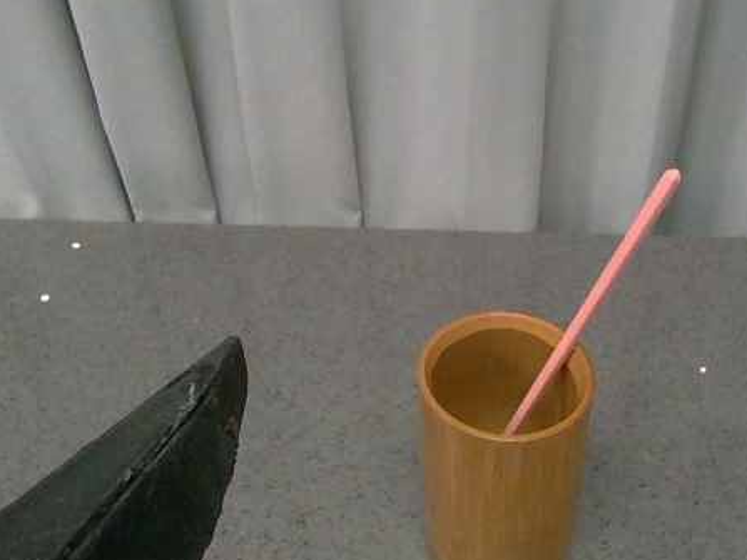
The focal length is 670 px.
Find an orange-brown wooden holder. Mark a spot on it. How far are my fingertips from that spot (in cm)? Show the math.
Where the fingertips would meet: pixel (504, 355), depth ~ 10.0 cm
Orange-brown wooden holder: pixel (502, 493), depth ~ 29.4 cm
Ahead = object depth - fingertip depth = 29.4 - 10.0 = 19.4 cm
Right of the fingertips ~ 1.4 cm
Down from the fingertips ~ 10.5 cm
Distance = sqrt(ahead**2 + right**2 + down**2) = sqrt(19.4**2 + 1.4**2 + 10.5**2) = 22.1 cm
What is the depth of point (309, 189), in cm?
62.4
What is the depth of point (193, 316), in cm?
53.2
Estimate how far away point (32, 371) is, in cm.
47.9
